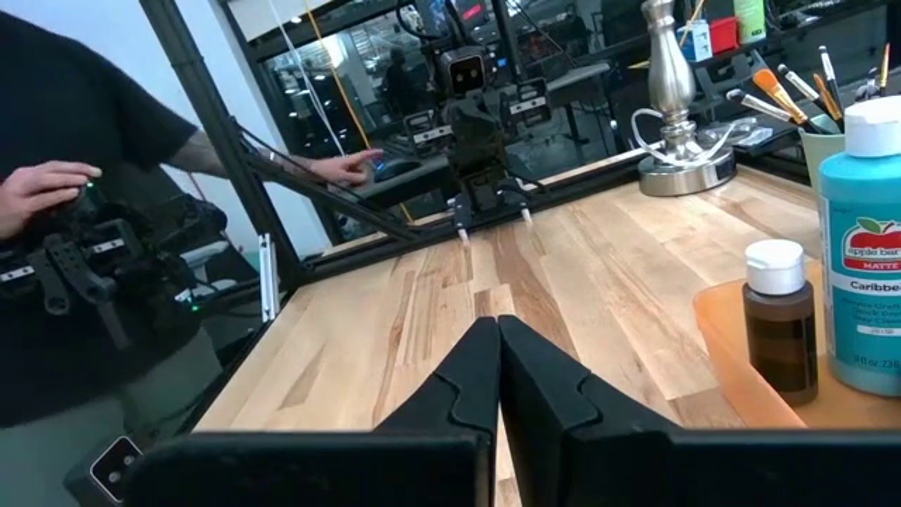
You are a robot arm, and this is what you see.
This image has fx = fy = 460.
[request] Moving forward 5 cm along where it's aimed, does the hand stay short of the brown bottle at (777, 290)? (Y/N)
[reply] Y
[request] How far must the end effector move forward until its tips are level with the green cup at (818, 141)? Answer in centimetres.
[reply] roughly 27.3 cm
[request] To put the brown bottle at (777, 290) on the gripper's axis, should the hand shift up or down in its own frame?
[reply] down
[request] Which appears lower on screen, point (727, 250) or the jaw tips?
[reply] the jaw tips
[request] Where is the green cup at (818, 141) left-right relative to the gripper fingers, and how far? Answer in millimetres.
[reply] right 274 mm
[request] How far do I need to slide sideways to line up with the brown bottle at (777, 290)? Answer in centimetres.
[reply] right 16.2 cm
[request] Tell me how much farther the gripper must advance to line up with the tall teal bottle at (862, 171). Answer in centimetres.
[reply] roughly 12.3 cm
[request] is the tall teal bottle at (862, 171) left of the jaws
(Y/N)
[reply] N
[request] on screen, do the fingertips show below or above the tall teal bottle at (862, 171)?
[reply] below
